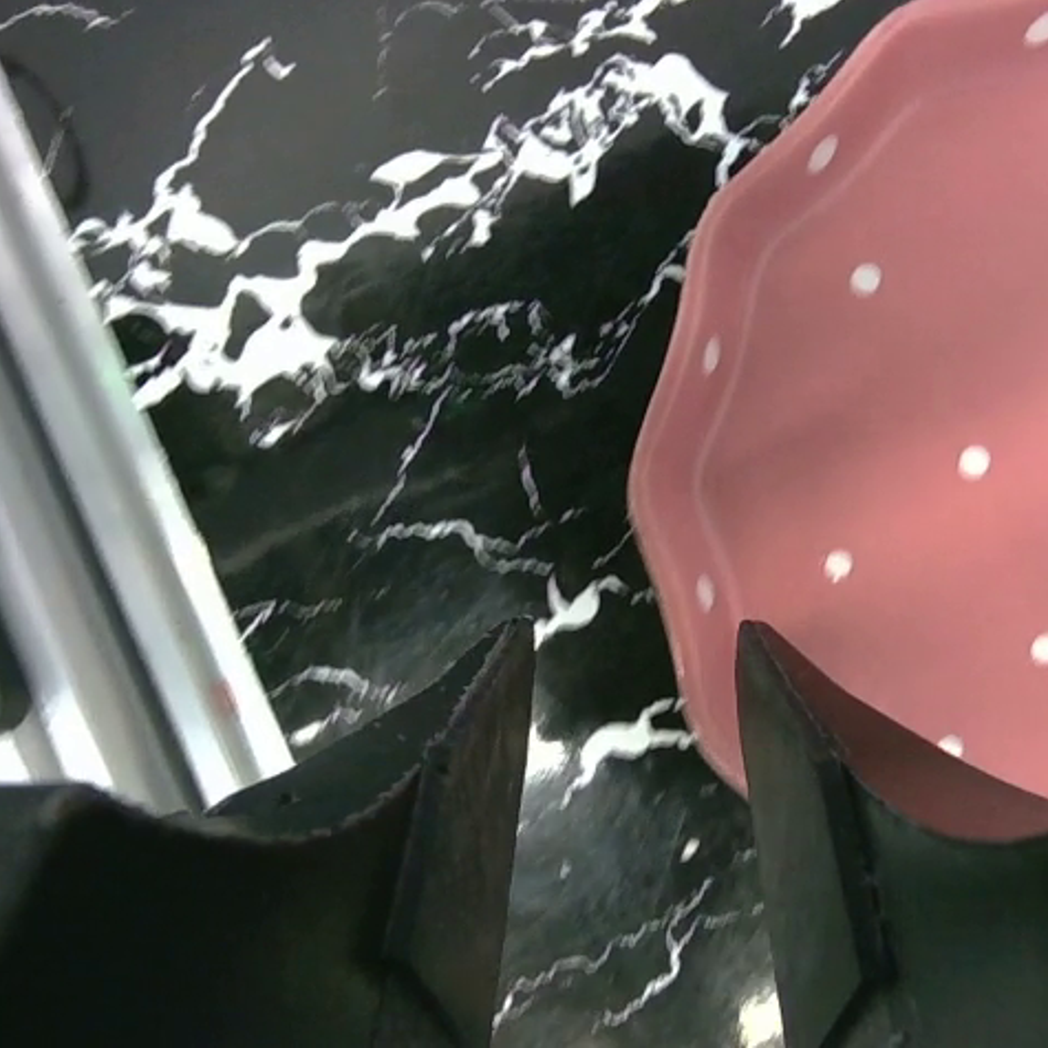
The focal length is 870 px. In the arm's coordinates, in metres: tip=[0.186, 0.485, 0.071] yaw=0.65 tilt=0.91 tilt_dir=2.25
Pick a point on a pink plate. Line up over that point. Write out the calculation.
Pink plate: pixel (993, 424)
Where the gripper would land: (643, 618)
Gap right in the picture: about 0.072 m
Gap up in the picture: about 0.041 m
Picture right, in the arm's axes = (cos(yaw), sin(yaw)) = (cos(0.65), sin(0.65)) = (0.796, 0.605)
Picture up, in the arm's axes = (-sin(yaw), cos(yaw)) = (-0.605, 0.796)
Move = gap right * picture right + gap up * picture up = 0.072 * (0.796, 0.605) + 0.041 * (-0.605, 0.796) = (0.033, 0.076) m
Target = tip + move = (0.186, 0.485) + (0.033, 0.076) = (0.219, 0.561) m
Distance to move = sqrt(0.033^2 + 0.076^2) = 0.083 m
Already lined up (within 0.02 m)? 0.083 >= 0.02, so no
